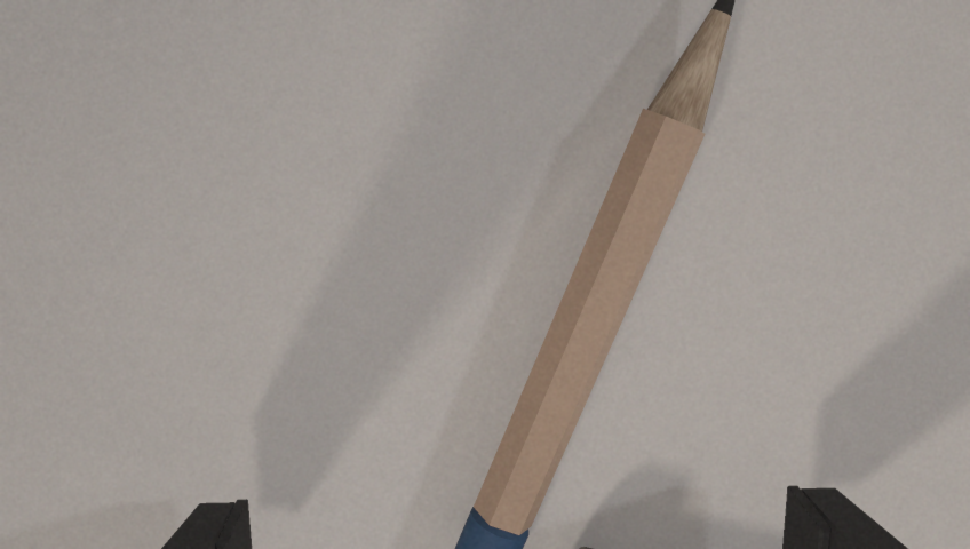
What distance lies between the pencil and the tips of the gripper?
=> I estimate 4.3 centimetres.
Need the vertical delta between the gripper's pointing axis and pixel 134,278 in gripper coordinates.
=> Target offset 4.2 centimetres up.
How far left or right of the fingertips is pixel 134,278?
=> I'd say 6.2 centimetres left.
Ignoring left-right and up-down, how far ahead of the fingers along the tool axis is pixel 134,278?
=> 1.0 centimetres ahead.
